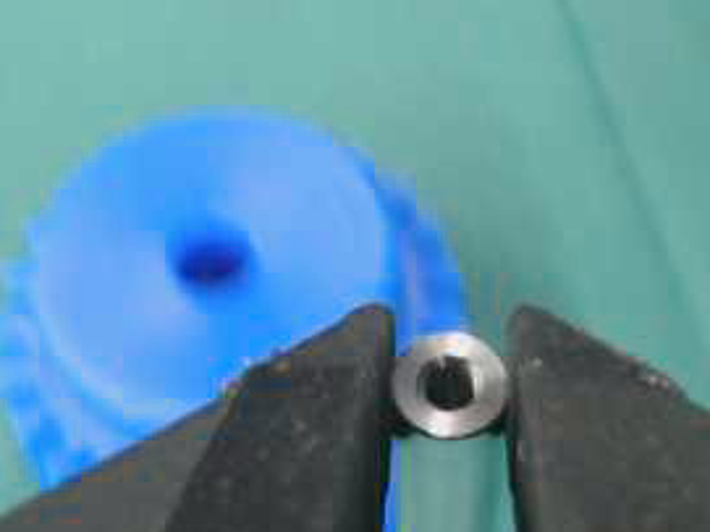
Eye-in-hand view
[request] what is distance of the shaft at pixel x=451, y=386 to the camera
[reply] 5.7 inches
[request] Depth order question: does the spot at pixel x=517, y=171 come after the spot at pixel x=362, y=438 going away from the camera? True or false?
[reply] true
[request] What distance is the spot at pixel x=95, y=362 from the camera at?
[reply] 10.5 inches
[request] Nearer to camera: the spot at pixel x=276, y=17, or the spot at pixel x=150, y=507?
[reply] the spot at pixel x=150, y=507
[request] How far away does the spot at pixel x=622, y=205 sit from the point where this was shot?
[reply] 13.0 inches
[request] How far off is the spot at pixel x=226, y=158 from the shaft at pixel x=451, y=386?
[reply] 6.0 inches
